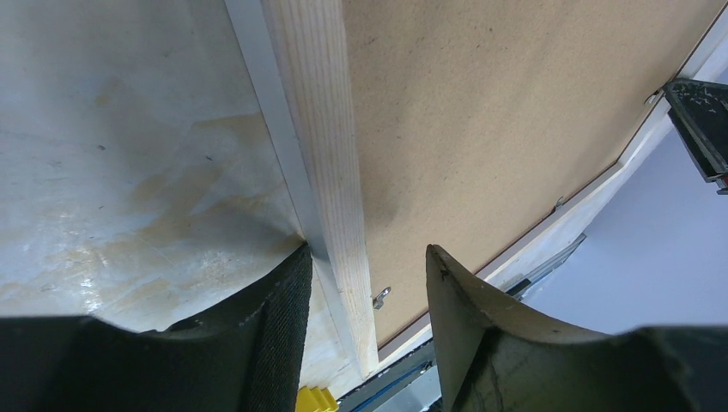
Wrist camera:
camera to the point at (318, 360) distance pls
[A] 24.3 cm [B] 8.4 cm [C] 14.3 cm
A
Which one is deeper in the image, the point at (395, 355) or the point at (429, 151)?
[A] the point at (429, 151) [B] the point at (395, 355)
B
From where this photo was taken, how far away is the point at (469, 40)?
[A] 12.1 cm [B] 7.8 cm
A
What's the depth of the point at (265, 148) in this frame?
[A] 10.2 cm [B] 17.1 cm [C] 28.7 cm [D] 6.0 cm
A
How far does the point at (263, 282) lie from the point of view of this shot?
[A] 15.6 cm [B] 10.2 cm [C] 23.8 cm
B
